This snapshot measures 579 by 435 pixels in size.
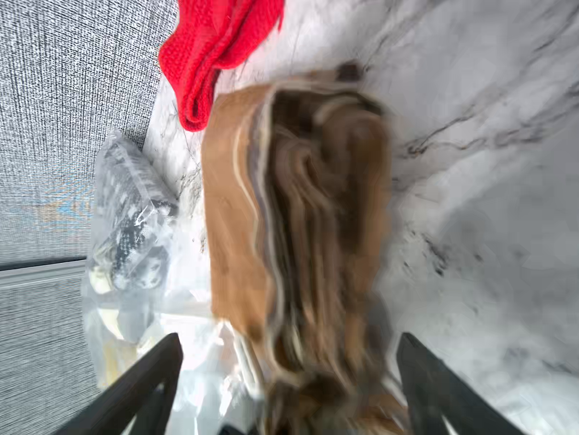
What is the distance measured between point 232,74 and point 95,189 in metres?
0.437

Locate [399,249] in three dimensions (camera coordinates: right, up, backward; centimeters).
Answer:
(6.4, -1.7, -14.0)

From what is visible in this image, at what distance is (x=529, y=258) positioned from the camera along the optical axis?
0.100 metres

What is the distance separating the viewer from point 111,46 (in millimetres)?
388

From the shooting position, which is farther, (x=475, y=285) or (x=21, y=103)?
(x=21, y=103)

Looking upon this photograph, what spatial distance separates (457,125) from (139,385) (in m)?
0.159

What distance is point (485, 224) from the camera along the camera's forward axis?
0.110m

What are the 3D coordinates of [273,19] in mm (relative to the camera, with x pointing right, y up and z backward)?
(-13, 157, -204)

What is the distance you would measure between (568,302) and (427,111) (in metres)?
0.096

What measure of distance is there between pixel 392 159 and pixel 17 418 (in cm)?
103.0

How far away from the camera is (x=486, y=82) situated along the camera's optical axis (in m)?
0.107

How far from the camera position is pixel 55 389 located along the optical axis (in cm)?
68.9

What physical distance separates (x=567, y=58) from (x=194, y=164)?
34.3 cm

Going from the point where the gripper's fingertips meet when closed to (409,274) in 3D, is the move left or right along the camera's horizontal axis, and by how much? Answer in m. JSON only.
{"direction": "right", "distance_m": 0.066}

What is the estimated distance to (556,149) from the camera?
0.093 m

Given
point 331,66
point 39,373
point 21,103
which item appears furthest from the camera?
point 39,373

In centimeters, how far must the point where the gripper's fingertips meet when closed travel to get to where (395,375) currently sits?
8.6

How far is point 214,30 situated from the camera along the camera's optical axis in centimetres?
23.5

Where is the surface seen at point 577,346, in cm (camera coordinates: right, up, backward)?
(11.0, -4.6, -9.2)

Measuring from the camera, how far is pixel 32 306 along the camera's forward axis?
2.436 feet

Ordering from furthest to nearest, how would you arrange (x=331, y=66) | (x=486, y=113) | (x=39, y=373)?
1. (x=39, y=373)
2. (x=331, y=66)
3. (x=486, y=113)

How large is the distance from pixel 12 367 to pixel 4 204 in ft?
1.414

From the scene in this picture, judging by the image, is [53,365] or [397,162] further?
[53,365]

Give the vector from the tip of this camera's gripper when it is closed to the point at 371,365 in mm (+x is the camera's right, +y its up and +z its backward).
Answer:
(49, -35, -53)

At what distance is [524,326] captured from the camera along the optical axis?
0.335 ft

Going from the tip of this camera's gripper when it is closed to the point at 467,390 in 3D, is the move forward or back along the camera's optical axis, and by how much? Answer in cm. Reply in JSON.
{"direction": "back", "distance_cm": 2.9}

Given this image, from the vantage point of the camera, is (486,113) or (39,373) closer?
(486,113)
